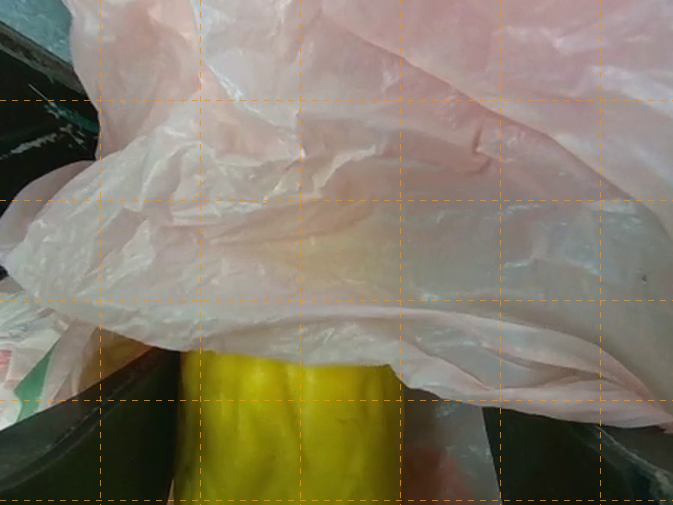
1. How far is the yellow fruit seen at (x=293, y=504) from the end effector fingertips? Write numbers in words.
four centimetres
